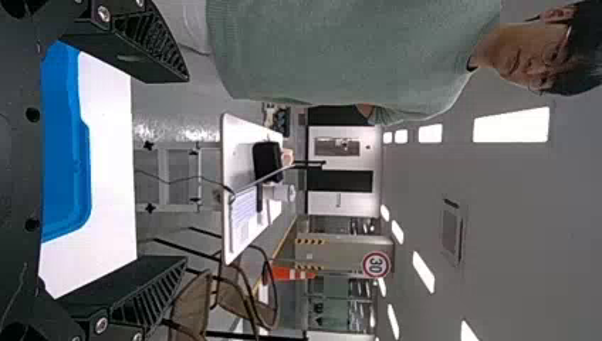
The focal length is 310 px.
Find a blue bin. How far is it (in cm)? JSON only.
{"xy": [67, 188], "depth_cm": 34.1}
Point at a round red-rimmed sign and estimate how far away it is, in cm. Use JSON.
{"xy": [376, 262], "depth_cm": 486.9}
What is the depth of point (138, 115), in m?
1.778
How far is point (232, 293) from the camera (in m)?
2.021
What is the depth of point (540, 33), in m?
0.649
